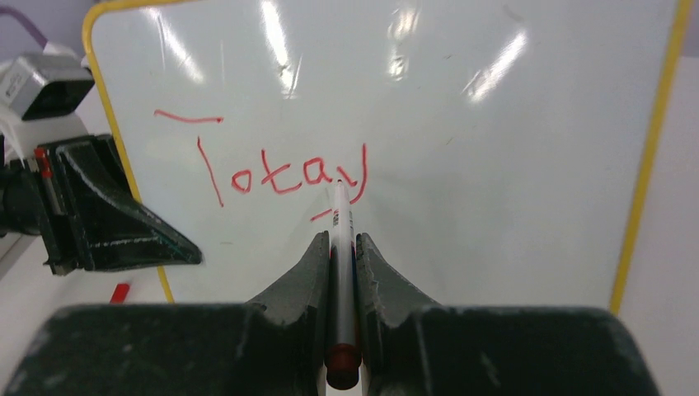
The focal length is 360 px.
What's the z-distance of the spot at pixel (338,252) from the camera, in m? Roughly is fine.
0.13
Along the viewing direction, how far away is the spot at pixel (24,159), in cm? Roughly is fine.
24
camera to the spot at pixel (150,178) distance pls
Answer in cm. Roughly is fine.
27
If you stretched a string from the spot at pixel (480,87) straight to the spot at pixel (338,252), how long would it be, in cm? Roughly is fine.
13
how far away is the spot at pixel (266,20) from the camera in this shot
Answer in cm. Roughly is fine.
21
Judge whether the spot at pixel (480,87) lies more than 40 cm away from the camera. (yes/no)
No
